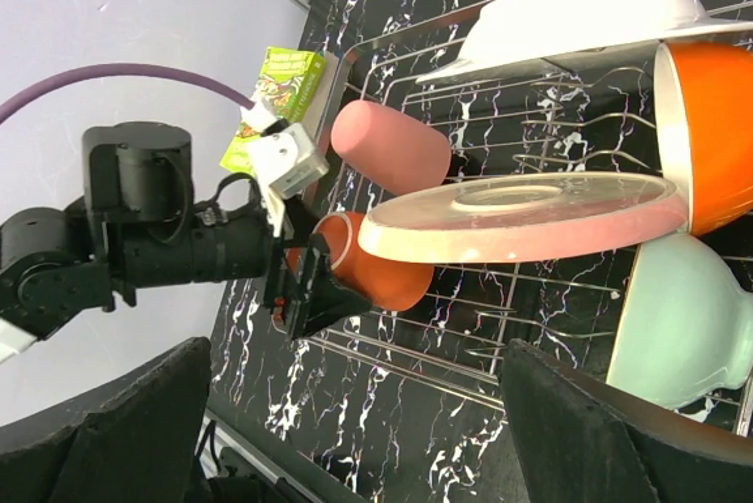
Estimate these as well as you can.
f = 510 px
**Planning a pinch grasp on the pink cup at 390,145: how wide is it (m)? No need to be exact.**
Around 0.07 m.

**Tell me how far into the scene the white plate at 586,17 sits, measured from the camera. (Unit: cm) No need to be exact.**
Around 27 cm.

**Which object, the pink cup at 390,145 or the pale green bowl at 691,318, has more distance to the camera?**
The pink cup.

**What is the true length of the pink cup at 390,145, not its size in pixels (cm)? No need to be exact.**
Around 12 cm.

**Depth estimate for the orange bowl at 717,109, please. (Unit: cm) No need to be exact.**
Around 25 cm.

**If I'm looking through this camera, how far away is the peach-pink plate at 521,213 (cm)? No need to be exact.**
Around 29 cm.

